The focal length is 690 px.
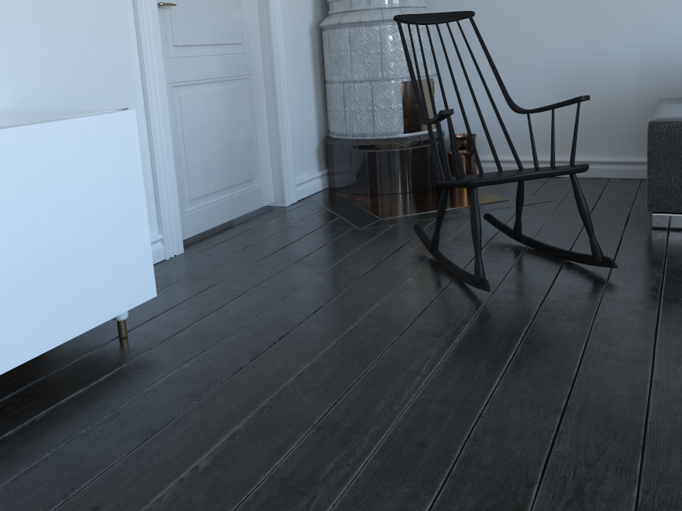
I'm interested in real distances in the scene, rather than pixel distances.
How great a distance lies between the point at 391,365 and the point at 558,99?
2.79m

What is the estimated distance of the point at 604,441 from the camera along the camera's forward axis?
155 cm

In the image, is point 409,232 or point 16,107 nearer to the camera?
point 16,107

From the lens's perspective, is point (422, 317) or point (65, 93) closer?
point (422, 317)

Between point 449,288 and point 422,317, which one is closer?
point 422,317

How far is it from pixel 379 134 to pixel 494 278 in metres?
1.68

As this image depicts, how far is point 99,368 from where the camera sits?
2055 millimetres

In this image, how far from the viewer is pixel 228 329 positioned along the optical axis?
2281 millimetres

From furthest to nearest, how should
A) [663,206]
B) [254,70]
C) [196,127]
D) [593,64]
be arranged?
[593,64] > [254,70] > [196,127] > [663,206]

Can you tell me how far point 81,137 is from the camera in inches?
75.5

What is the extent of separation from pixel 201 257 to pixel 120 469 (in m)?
1.61

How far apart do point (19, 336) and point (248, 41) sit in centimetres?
231

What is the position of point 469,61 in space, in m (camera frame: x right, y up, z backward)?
(0.83, 1.24, -4.32)

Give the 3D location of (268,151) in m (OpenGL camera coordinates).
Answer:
(-0.42, 0.59, -3.90)

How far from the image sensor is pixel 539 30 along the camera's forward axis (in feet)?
13.4

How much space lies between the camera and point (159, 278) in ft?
9.33

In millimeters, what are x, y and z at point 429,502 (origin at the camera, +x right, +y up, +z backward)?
(169, -470, -1396)

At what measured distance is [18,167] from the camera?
1.74 m

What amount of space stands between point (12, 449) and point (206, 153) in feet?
6.50

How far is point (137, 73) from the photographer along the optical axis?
112 inches

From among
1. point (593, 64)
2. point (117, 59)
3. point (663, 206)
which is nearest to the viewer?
point (117, 59)

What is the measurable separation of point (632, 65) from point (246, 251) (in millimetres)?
2500

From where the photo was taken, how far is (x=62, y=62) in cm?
250
